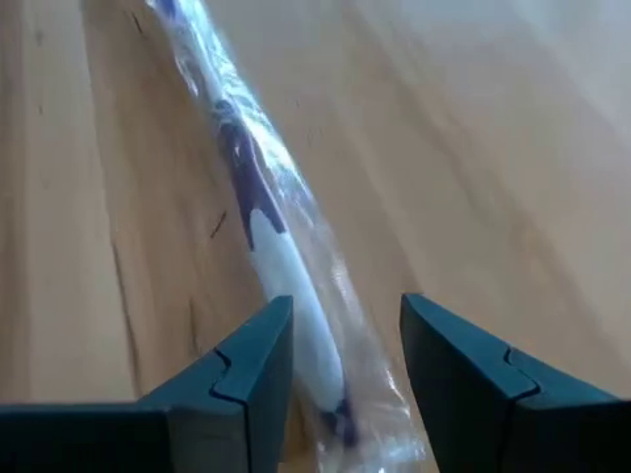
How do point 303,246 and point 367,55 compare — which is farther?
point 367,55

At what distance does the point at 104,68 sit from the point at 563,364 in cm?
19.4

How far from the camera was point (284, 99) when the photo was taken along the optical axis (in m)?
0.16

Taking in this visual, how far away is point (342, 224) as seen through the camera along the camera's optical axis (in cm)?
13.9

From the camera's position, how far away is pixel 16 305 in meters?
0.13

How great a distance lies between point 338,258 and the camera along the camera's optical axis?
0.13 m

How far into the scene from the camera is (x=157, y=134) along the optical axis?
6.18 inches

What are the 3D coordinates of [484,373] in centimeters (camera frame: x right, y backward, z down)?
(2.6, -6.5, 2.1)

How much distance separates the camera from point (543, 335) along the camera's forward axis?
4.80 inches

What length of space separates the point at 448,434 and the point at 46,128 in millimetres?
169

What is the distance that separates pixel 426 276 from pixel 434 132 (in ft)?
0.18

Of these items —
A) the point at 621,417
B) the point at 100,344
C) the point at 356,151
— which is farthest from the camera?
the point at 356,151

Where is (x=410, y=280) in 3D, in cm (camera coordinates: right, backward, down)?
(2.9, -13.0, 1.3)

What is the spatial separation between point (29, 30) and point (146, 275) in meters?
0.13

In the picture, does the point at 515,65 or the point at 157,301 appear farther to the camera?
the point at 515,65

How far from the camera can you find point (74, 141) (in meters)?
0.16

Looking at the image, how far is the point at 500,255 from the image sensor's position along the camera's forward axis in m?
0.13

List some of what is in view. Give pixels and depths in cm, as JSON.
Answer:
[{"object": "wrapped toothbrush", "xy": [266, 225], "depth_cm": 13.5}]
